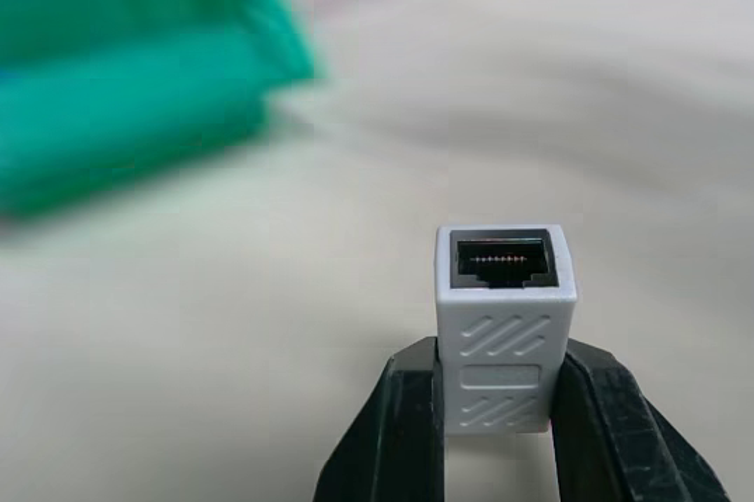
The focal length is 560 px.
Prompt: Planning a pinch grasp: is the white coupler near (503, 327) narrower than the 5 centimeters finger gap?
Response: yep

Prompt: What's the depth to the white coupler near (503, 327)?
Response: ~3.3 inches

